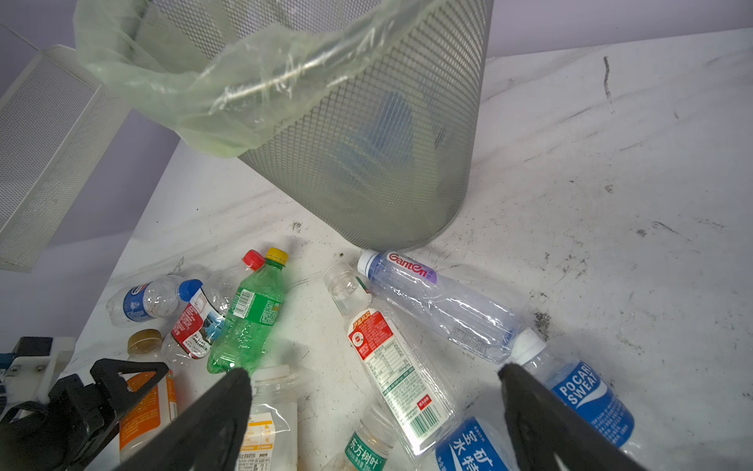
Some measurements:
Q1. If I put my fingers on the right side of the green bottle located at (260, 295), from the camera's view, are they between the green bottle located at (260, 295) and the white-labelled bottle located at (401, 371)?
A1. yes

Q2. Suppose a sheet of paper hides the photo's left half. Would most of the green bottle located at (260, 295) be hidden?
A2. yes

